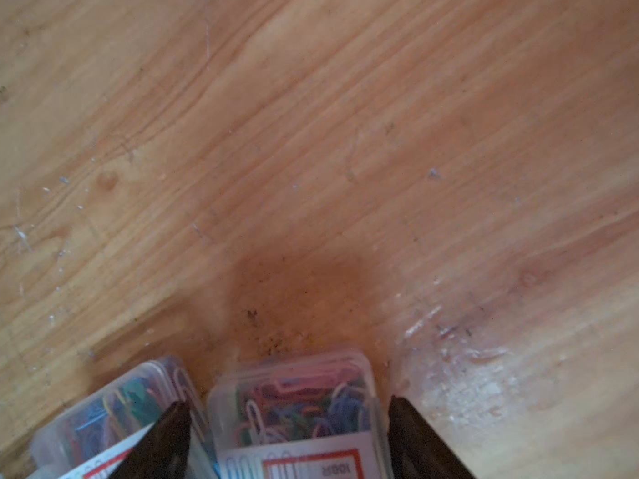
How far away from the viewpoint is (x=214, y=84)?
11.5 cm

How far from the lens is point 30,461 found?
0.122 meters

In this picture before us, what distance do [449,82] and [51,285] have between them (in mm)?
174

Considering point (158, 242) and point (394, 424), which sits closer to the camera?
point (394, 424)

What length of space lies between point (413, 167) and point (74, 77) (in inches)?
5.55

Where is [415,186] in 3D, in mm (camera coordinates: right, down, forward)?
(33, -17, 111)

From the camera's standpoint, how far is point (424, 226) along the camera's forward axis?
111 mm

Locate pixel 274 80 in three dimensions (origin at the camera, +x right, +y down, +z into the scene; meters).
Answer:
(-0.017, -0.056, 0.114)

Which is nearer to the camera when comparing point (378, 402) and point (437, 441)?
point (437, 441)

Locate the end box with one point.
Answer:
[302, 401]

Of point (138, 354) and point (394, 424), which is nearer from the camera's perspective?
point (394, 424)

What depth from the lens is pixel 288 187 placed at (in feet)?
0.372

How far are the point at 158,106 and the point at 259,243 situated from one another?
65mm

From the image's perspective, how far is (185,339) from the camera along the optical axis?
11.6 centimetres

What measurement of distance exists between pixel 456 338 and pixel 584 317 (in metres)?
0.039

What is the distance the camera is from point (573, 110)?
4.22 inches

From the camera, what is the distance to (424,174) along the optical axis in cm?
11.0

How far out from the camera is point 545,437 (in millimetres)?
109
